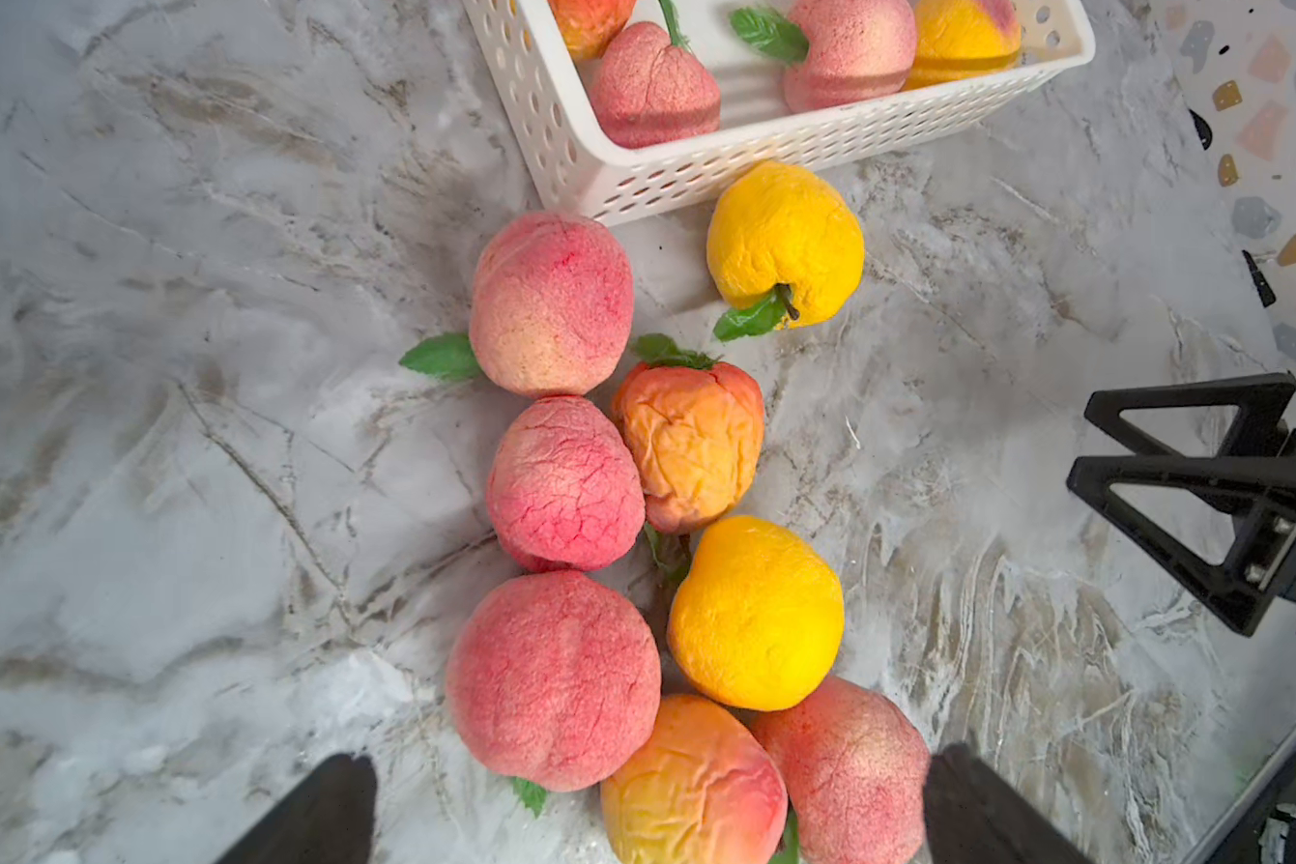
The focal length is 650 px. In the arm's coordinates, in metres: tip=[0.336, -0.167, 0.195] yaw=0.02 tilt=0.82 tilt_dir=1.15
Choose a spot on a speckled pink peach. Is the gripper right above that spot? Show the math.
Speckled pink peach: at (566, 509)
Going straight down, the gripper lands at: (484, 684)
Offset right in the picture ≈ 0.022 m
Offset up in the picture ≈ 0.052 m
Picture right, in the arm's axes = (cos(yaw), sin(yaw)) = (cos(0.02), sin(0.02)) = (1.000, 0.020)
Picture up, in the arm's axes = (-sin(yaw), cos(yaw)) = (-0.020, 1.000)
Move = offset right × picture right + offset up × picture up = 0.022 × (1.000, 0.020) + 0.052 × (-0.020, 1.000) = (0.021, 0.052) m
New position = tip + move = (0.336, -0.167) + (0.021, 0.052) = (0.357, -0.115) m
Length of the move = √(0.021² + 0.052²) = 0.056 m
Lined up (within 0.02 m)? 0.056 ≥ 0.02, so no
